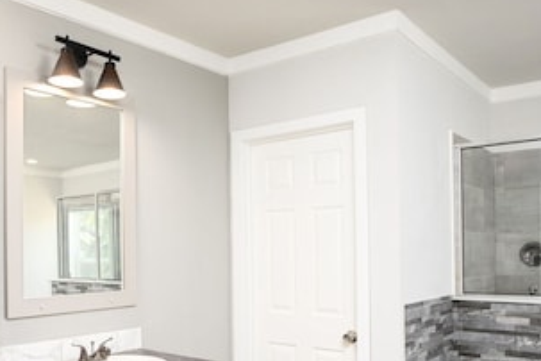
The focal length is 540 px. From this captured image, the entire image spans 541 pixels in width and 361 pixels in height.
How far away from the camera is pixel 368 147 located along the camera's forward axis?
2.99m

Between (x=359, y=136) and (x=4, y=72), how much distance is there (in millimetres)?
1792

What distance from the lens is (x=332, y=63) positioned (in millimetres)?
3136

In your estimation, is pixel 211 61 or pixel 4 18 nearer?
pixel 4 18

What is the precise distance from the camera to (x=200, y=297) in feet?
10.2

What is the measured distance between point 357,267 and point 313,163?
665 mm

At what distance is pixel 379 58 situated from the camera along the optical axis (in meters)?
2.99

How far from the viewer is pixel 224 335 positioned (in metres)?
3.24

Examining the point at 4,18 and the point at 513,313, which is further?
the point at 513,313

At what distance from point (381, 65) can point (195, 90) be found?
1032 mm

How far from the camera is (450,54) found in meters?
3.63

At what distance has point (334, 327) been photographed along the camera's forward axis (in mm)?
3050

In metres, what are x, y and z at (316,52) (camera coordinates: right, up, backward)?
(0.23, 0.70, -3.19)

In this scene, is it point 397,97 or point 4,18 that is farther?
point 397,97

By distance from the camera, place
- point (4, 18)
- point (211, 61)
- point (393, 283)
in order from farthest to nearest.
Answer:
point (211, 61)
point (393, 283)
point (4, 18)

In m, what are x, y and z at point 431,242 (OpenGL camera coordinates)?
(0.90, -0.37, -3.26)

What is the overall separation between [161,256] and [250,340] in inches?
33.7

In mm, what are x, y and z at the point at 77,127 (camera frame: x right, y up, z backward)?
(-923, 252, -2495)

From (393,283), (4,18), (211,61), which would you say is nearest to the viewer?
(4,18)

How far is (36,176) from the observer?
7.43 ft

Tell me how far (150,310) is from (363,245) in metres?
1.18

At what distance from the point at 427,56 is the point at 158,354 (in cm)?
224

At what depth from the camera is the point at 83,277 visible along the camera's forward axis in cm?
241
